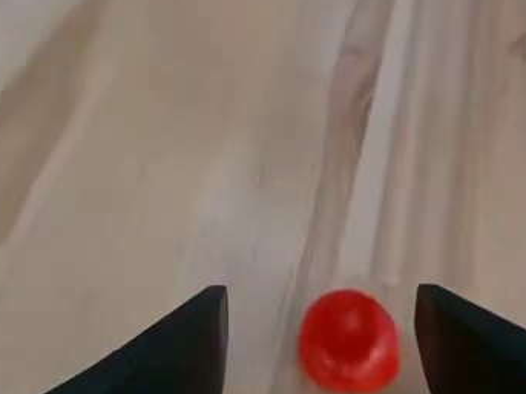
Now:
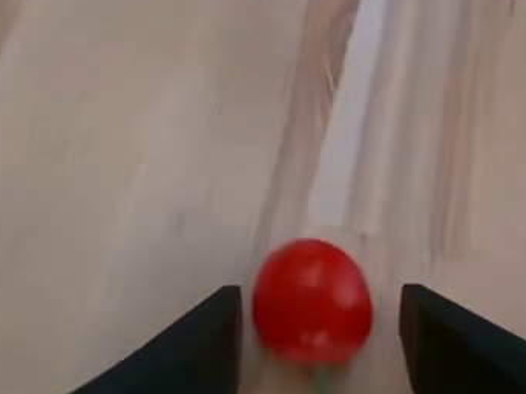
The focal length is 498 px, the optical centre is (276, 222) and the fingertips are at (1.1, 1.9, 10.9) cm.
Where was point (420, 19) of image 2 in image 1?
[429, 95]
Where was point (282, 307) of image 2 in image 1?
[324, 346]
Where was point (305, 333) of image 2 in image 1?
[345, 368]
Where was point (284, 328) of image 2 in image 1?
[326, 364]
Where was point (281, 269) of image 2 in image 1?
[322, 314]
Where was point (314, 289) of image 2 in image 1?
[350, 332]
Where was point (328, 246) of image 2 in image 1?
[361, 296]
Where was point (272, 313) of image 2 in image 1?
[315, 351]
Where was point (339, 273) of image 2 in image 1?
[371, 319]
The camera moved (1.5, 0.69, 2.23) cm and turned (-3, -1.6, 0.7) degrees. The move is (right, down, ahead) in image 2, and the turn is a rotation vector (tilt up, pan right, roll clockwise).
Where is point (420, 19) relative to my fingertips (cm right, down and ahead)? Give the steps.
Same point in image 1: (429, 95)
Lens distortion: small
With the camera's turn undone = (429, 95) rotated by (3, 1.6, -0.7) degrees = (445, 64)
Disparity in y = 64 - 19 = 45 px
Pixels from centre = 64 - 222 = -158 px
Depth = (focal length * move down - pixels from centre * move ahead) / disparity = (498 * 0.69 - (-158) * 2.23) / 45 = (343.62 - (-352.34)) / 45 = 695.96 / 45 = 15.5 cm
Right of the camera = (x - centre x) * depth / focal length = (420 - 276) * 15.5 / 498 = 4.5 cm
Down from the camera = (y - centre y) * depth / focal length = (19 - 222) * 15.5 / 498 = -6.3 cm
Offset = (right, down, depth) - fingertips = (4.5, -6.3, 15.5) - (1.1, 1.9, 10.9) = (3.4, -8.2, 4.6) cm
If I closed now, would that point be between the fingertips? no
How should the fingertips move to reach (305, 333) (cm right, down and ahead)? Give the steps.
Same point in image 1: (345, 368)
Lens distortion: small
With the camera's turn undone = (345, 368) rotated by (3, 1.6, -0.7) degrees = (360, 340)
Disparity in x = 360 - 305 = 55 px
Pixels from centre = 360 - 276 = 84 px
Depth = (focal length * move right - pixels from centre * move ahead) / disparity = (498 * 1.5 - 84 * 2.23) / 55 = (747 - 187.32) / 55 = 559.68 / 55 = 10.2 cm
Right of the camera = (x - centre x) * depth / focal length = (305 - 276) * 10.2 / 498 = 0.6 cm
Down from the camera = (y - centre y) * depth / focal length = (333 - 222) * 10.2 / 498 = 2.3 cm
Offset = (right, down, depth) - fingertips = (0.6, 2.3, 10.2) - (1.1, 1.9, 10.9) = (-0.5, 0.4, -0.7) cm
If I closed now, would that point be between the fingertips? yes
